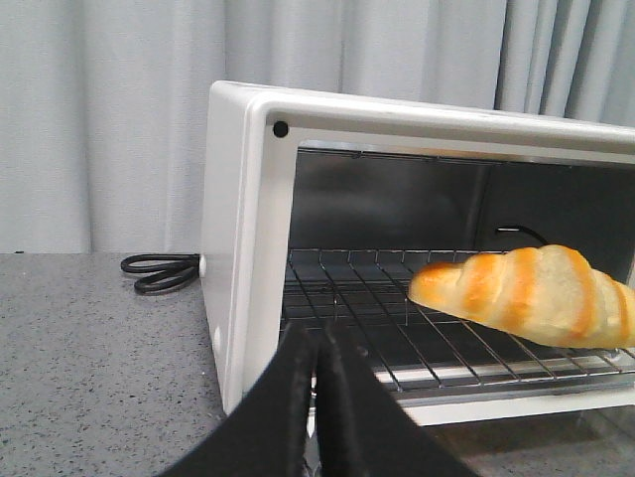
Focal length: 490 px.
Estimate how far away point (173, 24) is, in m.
0.538
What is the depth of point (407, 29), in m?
0.582
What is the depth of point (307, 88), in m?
0.587
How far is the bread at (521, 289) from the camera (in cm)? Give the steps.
Actual size ≈ 5.6 cm
Opposite edges: (521, 248), (521, 336)
Size in pixels = 336 - 248 = 88 px
Depth = focal length · actual size / size in pixels = 490 · 5.6 / 88 = 31.2 cm
